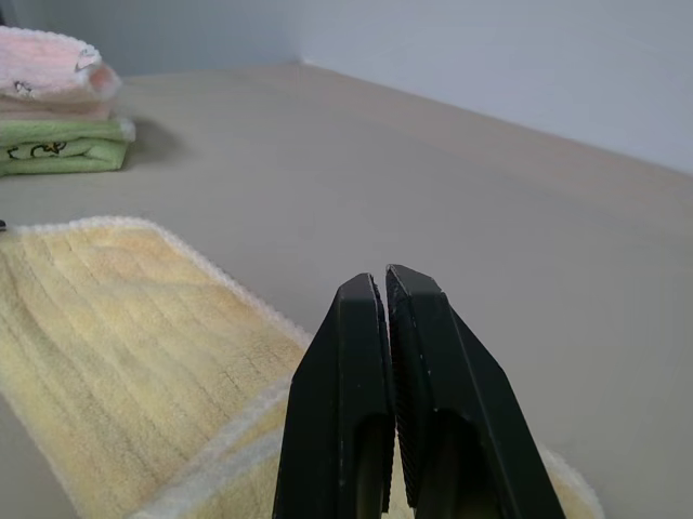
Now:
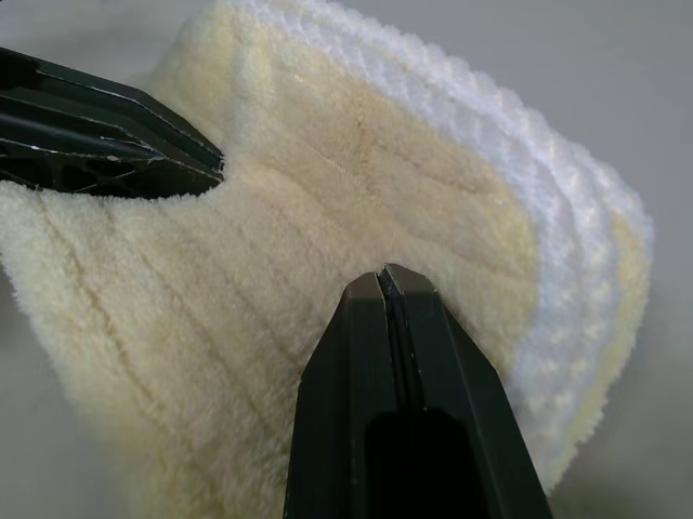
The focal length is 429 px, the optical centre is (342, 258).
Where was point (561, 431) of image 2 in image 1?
out of view
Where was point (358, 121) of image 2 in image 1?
hidden
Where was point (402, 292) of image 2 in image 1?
on the gripper
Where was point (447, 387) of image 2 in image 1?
on the gripper
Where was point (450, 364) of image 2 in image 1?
on the gripper
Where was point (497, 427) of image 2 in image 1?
on the gripper
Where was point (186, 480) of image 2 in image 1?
out of view
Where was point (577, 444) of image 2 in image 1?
out of view
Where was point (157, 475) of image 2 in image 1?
out of view
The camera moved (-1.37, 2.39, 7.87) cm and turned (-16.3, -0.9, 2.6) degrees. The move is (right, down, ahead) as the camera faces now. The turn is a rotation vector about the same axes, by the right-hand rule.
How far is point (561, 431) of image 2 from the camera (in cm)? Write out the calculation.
Match in image 1: out of view, so can't triangulate
Depth by eye ~ 7.1 cm
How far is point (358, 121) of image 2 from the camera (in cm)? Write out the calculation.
Match in image 1: hidden, so can't triangulate
Depth by eye ~ 10.5 cm
